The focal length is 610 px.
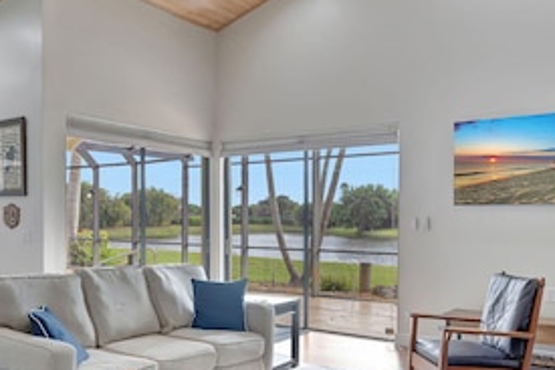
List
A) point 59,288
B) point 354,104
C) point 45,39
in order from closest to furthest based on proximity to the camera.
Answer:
point 59,288
point 45,39
point 354,104

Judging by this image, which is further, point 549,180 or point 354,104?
point 354,104

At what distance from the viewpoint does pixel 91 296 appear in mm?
3828

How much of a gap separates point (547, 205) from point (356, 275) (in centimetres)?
211

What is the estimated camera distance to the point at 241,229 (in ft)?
24.2

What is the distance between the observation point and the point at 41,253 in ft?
17.3

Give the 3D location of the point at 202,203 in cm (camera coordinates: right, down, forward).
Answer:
(-92, 24, 735)

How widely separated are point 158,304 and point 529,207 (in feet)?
10.8

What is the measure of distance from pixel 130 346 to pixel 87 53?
3197 mm

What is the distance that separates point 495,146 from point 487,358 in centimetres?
237

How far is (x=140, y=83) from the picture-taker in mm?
6325

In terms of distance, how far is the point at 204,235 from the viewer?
7.37 metres

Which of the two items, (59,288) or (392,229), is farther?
(392,229)

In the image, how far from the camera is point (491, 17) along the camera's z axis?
226 inches

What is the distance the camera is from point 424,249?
5927 mm

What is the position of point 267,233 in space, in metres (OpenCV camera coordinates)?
(-0.14, 0.59, 7.19)

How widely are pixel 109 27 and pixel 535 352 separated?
16.2ft

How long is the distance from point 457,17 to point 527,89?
934 mm

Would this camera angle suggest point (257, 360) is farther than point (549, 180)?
No

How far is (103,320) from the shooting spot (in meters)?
3.79

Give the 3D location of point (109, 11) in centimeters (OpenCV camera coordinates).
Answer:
(-166, -169, 604)

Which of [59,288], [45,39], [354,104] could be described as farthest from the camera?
[354,104]

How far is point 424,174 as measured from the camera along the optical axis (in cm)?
599
